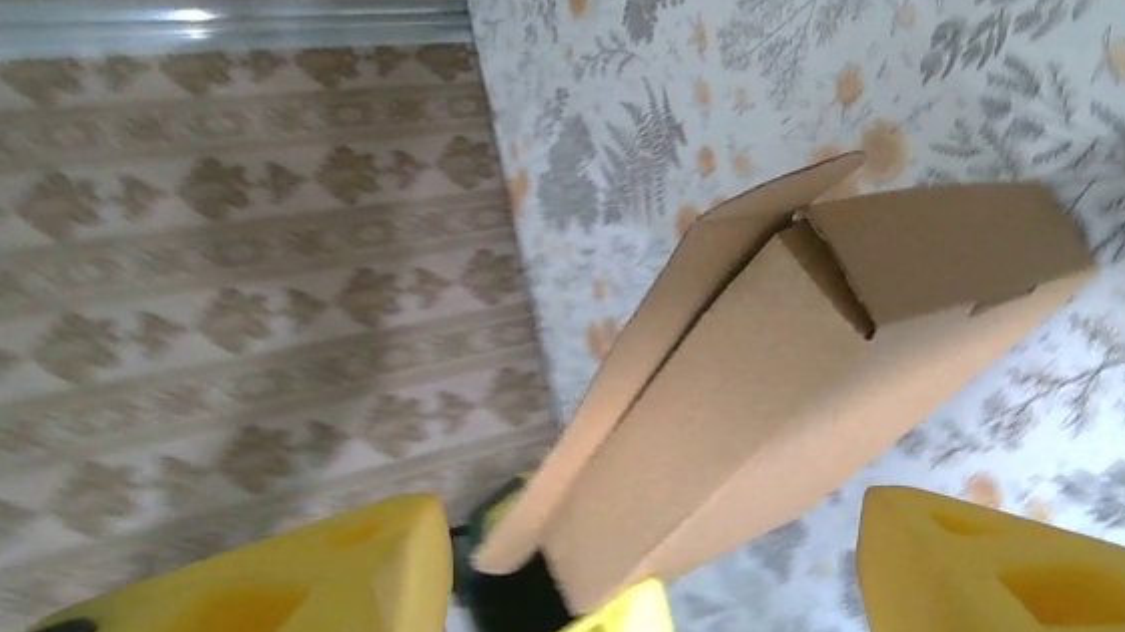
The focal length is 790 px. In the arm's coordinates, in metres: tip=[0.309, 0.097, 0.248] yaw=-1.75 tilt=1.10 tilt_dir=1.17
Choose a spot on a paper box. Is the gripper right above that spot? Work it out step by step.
Paper box: at (803, 330)
Spot straight below the gripper: right of the picture
Error right in the picture ≈ -0.082 m
Error up in the picture ≈ -0.019 m
Picture right, in the arm's axes = (cos(yaw), sin(yaw)) = (cos(-1.75), sin(-1.75)) = (-0.178, -0.984)
Picture up, in the arm's axes = (-sin(yaw), cos(yaw)) = (0.984, -0.178)
Move = error right × picture right + error up × picture up = -0.082 × (-0.178, -0.984) + (-0.019) × (0.984, -0.178) = (-0.004, 0.084) m
New position = tip + move = (0.309, 0.097) + (-0.004, 0.084) = (0.305, 0.181) m
Distance to move = √((-0.004)² + 0.084²) = 0.084 m
Lined up (within 0.02 m)? 0.084 ≥ 0.02, so no
